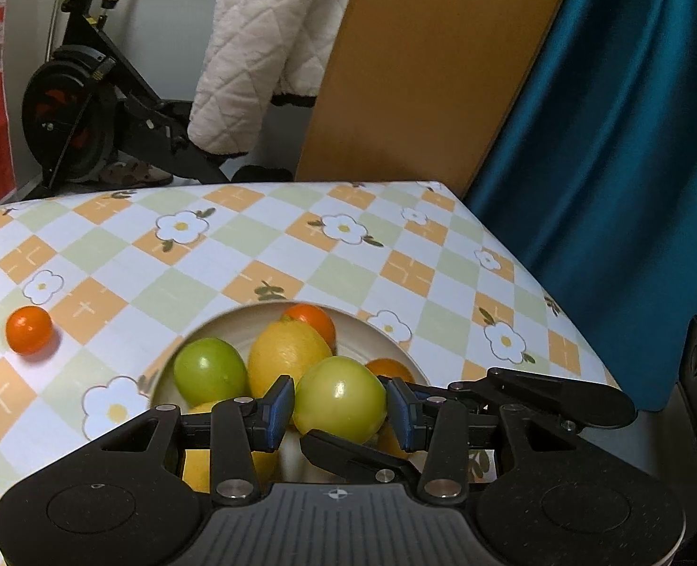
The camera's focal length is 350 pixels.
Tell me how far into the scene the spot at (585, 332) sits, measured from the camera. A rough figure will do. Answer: 48 centimetres
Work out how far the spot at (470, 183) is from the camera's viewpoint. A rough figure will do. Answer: 62 centimetres
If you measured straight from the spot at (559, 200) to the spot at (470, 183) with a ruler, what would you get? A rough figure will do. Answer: 17 centimetres
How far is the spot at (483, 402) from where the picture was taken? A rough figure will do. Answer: 15 centimetres
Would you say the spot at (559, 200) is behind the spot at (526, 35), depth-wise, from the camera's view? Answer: Yes
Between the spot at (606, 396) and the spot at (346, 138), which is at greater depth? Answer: The spot at (346, 138)
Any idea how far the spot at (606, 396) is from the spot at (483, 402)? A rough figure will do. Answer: 7 centimetres
